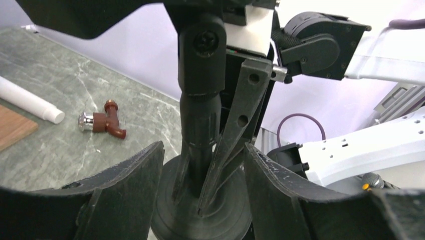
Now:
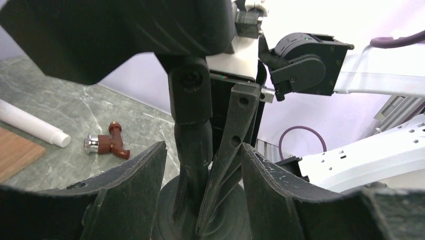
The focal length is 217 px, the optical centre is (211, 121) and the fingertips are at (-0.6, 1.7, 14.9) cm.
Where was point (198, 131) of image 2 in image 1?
[207, 104]
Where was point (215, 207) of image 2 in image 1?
[216, 189]
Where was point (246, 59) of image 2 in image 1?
[258, 33]
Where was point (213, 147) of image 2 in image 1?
[220, 125]
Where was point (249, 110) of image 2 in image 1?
[259, 88]
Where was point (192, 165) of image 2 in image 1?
[197, 143]
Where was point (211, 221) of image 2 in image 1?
[211, 203]
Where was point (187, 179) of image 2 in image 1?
[189, 158]
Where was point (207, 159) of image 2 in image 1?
[213, 137]
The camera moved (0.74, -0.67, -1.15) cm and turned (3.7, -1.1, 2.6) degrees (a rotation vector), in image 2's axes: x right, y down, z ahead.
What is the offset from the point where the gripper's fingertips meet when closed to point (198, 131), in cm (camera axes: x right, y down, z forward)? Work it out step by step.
Same point in image 1: (207, 104)
Lens distortion: small, but the parallax is too slight for a reliable depth
Depth by eye ≈ 12.6 cm
Right of the camera = (x - centre x) · depth / focal length = (198 - 211) · 12.6 / 217 = -0.8 cm
Down from the camera = (y - centre y) · depth / focal length = (131 - 121) · 12.6 / 217 = 0.6 cm
Offset = (right, down, depth) - fingertips = (-0.8, 0.6, 12.6) - (-0.6, 1.7, 14.9) = (-0.2, -1.1, -2.3) cm
Would closing now pinch that exact spot? no
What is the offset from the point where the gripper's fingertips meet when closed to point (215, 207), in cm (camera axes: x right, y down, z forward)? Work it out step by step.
Same point in image 1: (216, 189)
Lens distortion: small
Corrected for the turn = (216, 189) rotated by (-3.7, 1.1, -2.6) degrees = (224, 204)
Parallax in x = 224 - 215 = 9 px, too small to triangulate
Depth by eye ≈ 19.0 cm
Right of the camera = (x - centre x) · depth / focal length = (215 - 211) · 19.0 / 217 = 0.4 cm
Down from the camera = (y - centre y) · depth / focal length = (207 - 121) · 19.0 / 217 = 7.5 cm
Offset = (right, down, depth) - fingertips = (0.4, 7.5, 19.0) - (-0.6, 1.7, 14.9) = (1.0, 5.8, 4.1) cm
Would closing now pinch that exact spot? no
